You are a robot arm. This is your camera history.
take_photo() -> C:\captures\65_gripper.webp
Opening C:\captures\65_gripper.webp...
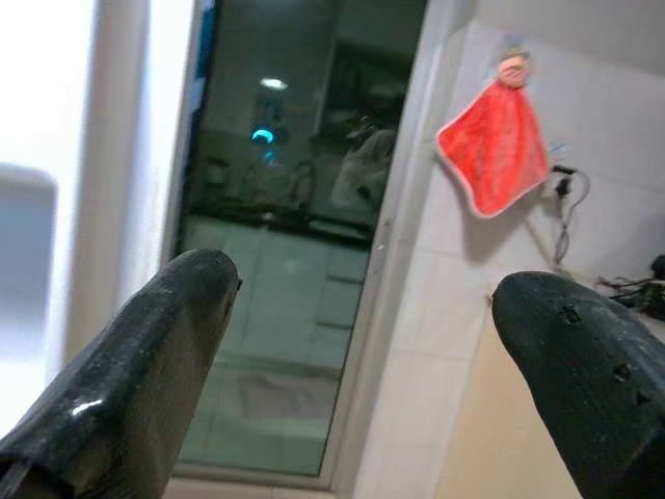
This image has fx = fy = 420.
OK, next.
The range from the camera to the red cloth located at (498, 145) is 91.6 centimeters.
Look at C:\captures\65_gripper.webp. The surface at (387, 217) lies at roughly 102.2 centimeters from the camera.
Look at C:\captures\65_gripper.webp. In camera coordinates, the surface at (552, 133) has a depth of 94.9 centimeters.
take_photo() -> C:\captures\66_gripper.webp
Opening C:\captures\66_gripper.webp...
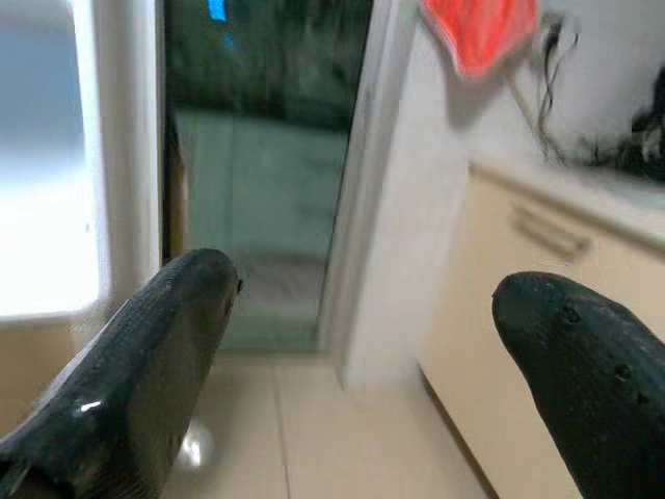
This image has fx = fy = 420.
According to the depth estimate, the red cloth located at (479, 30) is 82.1 centimeters from the camera.
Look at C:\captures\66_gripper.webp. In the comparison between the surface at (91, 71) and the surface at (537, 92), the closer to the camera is the surface at (91, 71).
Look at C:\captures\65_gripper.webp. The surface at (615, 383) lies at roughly 6.4 centimeters from the camera.
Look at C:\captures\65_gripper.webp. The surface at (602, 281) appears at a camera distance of 101.9 centimeters.
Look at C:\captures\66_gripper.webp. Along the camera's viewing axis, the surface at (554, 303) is 7.7 centimeters out.
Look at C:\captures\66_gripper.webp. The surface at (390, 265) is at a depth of 101.6 centimeters.
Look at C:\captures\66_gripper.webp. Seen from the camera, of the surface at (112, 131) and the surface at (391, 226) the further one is the surface at (391, 226).
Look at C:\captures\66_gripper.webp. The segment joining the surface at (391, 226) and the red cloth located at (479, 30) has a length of 43.6 centimeters.
